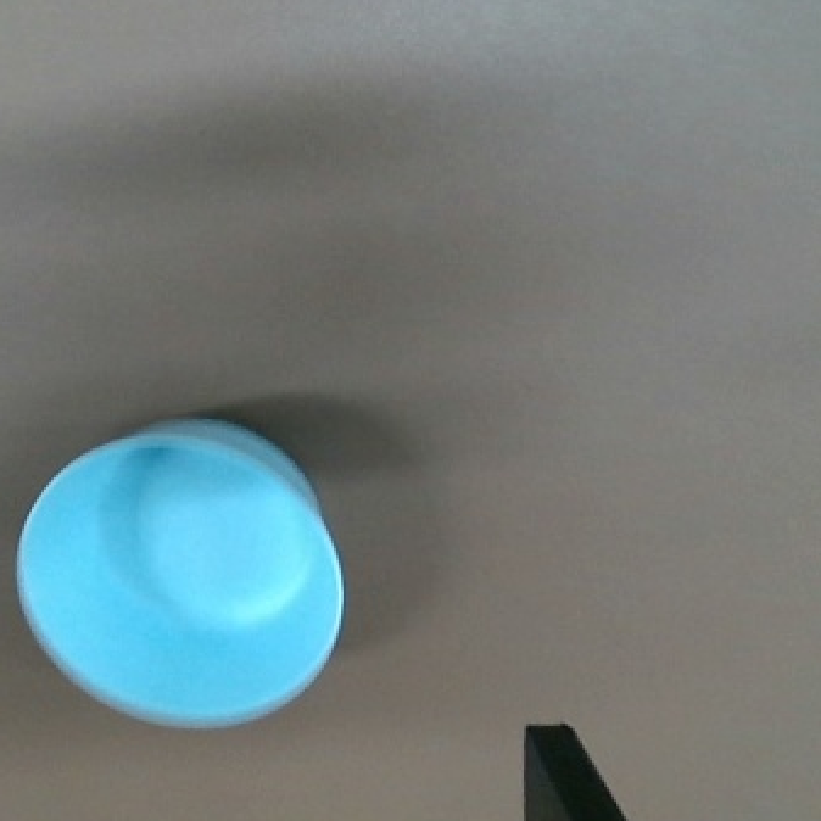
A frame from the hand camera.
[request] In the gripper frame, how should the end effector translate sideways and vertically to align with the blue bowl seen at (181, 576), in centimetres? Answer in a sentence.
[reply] Aligning the claw with the blue bowl seen at (181, 576) in the gripper's own frame takes 4 centimetres left and 4 centimetres down.
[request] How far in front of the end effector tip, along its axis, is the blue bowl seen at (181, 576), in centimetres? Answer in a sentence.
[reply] To be level with the blue bowl seen at (181, 576), the gripper must still advance 23 centimetres.
